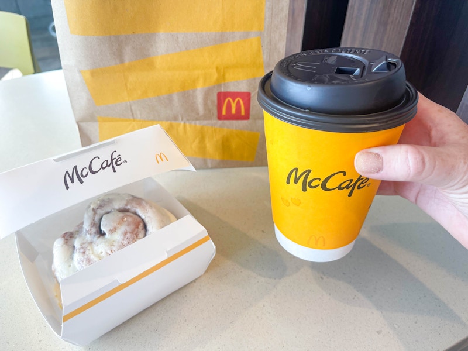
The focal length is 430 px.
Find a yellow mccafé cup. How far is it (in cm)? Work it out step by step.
Pixel: (329, 143)
Edge pixels: (303, 258), (350, 48)
Size in the image = sqrt((350 - 303)^2 + (258 - 48)^2) = 215 px
Real size: about 12.6 cm
Distance = focal length * real size / size in the image = 430 * 12.6 / 215 = 25.2 cm
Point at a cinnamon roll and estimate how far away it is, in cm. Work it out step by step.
Pixel: (107, 231)
Edge pixels: (52, 264), (156, 204)
Size in the image = sqrt((156 - 52)^2 + (264 - 204)^2) = 120 px
Real size: about 7.8 cm
Distance = focal length * real size / size in the image = 430 * 7.8 / 120 = 27.9 cm
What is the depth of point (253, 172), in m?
0.407
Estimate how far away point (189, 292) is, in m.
0.296
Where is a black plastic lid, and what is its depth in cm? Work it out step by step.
Pixel: (339, 90)
Edge pixels: (260, 88), (416, 93)
Size in the image = sqrt((416 - 260)^2 + (93 - 88)^2) = 156 px
Real size: about 8.7 cm
Distance = focal length * real size / size in the image = 430 * 8.7 / 156 = 24.0 cm
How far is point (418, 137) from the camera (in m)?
0.336
